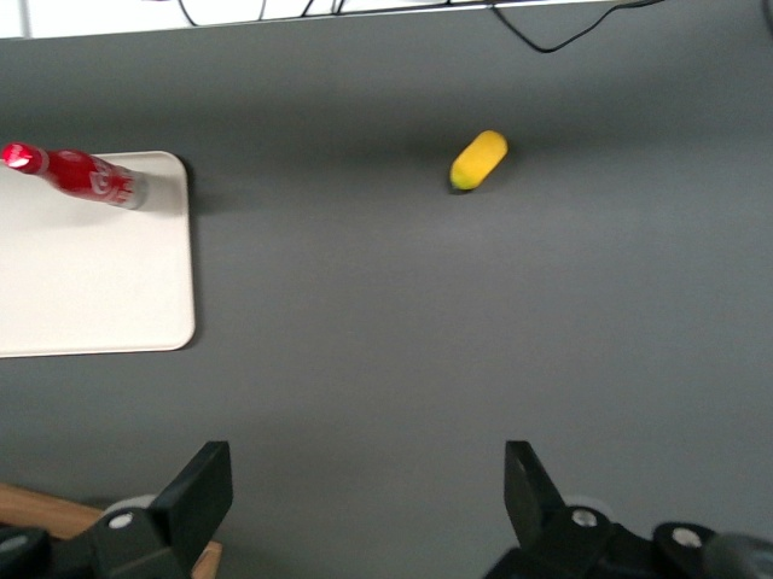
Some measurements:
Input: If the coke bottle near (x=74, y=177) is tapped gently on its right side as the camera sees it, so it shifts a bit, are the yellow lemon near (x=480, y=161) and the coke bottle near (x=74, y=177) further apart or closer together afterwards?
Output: further apart
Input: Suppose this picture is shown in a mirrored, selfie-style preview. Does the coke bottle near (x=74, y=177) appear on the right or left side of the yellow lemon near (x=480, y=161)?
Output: right
